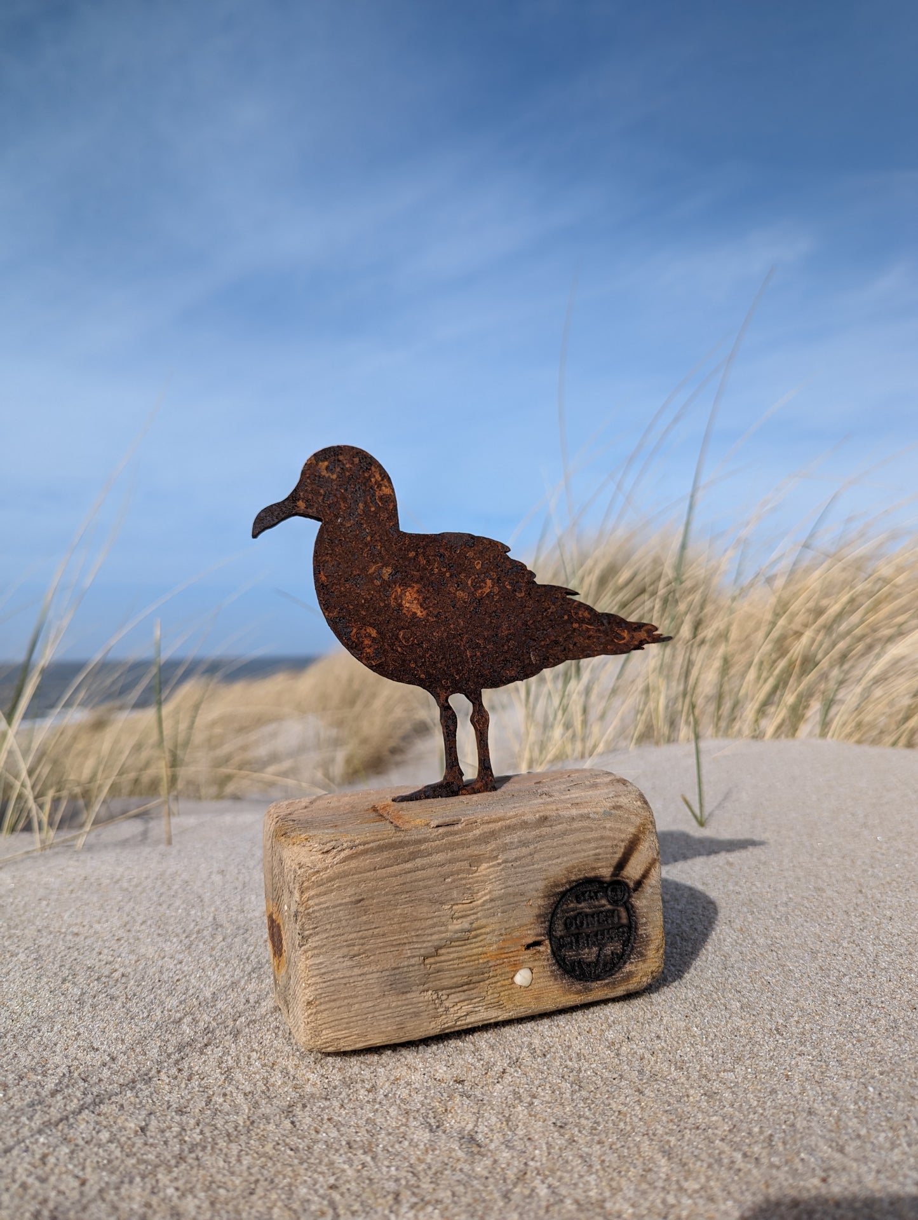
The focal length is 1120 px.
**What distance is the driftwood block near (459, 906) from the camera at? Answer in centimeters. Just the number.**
36.2

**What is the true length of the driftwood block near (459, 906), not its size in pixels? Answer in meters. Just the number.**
0.128

